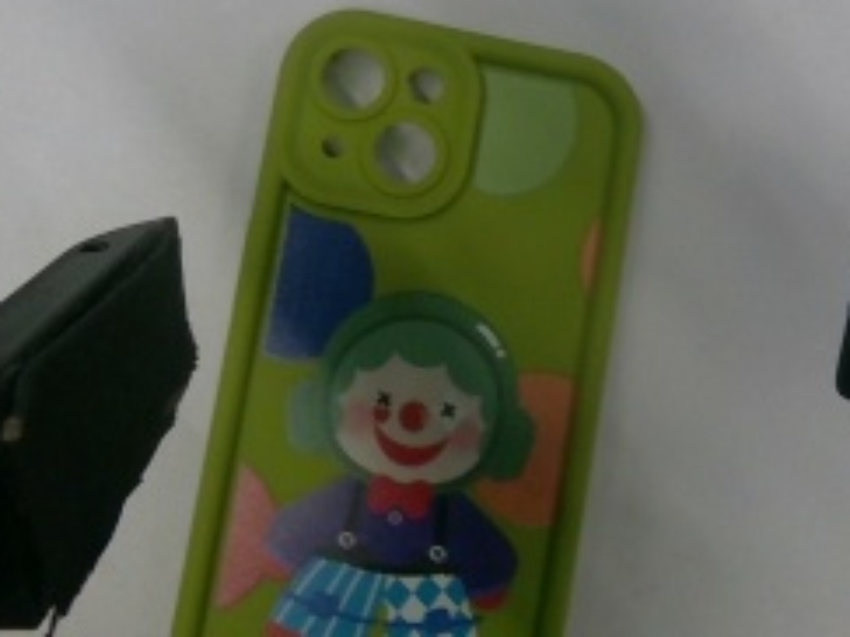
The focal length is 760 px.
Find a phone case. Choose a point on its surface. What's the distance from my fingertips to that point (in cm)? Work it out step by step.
Where the fingertips would meet: at (495, 273), depth: about 11.2 cm
Phone case: at (397, 460), depth: about 14.9 cm
Ahead = object depth - fingertip depth = 14.9 - 11.2 = 3.7 cm
Right of the fingertips: about -1.6 cm
Down from the fingertips: about 4.0 cm
Total distance = sqrt(ahead^2 + right^2 + down^2) = sqrt(3.7^2 + (-1.6)^2 + 4.0^2) = 5.7 cm
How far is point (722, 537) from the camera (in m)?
0.166
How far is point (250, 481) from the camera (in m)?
0.148
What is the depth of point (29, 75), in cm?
16.0
